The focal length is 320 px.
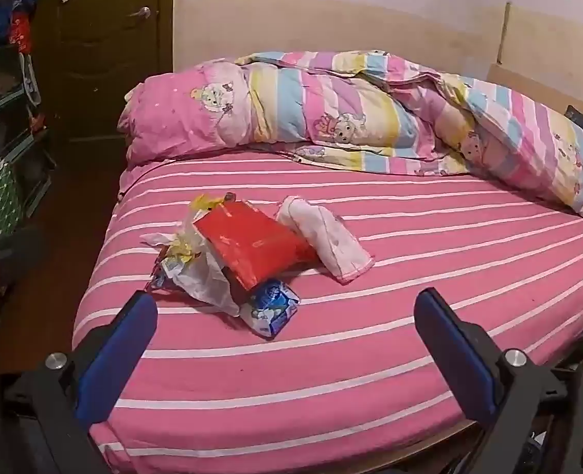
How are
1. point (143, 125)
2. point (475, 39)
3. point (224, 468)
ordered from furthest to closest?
point (475, 39) → point (143, 125) → point (224, 468)

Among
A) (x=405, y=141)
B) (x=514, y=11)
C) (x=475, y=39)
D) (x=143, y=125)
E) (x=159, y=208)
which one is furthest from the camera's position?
(x=475, y=39)

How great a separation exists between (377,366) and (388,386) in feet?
0.107

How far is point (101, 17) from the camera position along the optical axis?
1191 mm

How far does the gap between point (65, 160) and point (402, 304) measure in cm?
208.0

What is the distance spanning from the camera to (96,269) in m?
0.487

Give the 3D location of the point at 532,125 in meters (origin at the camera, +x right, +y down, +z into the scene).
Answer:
(0.790, -0.338, 0.766)

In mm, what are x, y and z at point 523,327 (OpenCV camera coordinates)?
(397, 166, 426)

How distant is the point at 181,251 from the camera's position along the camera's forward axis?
0.434m

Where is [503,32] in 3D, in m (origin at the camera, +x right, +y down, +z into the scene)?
(1.470, -1.343, 1.459)

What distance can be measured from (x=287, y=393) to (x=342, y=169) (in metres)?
0.588

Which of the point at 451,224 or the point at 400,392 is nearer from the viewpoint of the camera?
the point at 400,392

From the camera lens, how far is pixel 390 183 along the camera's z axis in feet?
2.503

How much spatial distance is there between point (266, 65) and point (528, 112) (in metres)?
0.893

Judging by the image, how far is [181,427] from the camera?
304mm

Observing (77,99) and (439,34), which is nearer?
(77,99)

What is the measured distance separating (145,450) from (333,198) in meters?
0.582

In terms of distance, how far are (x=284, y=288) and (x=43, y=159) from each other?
1867 millimetres

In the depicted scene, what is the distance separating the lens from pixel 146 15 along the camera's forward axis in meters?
1.271

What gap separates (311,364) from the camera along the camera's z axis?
1.230 ft

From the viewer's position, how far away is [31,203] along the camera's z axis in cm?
127.9

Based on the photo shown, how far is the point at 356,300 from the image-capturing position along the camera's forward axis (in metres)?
0.456
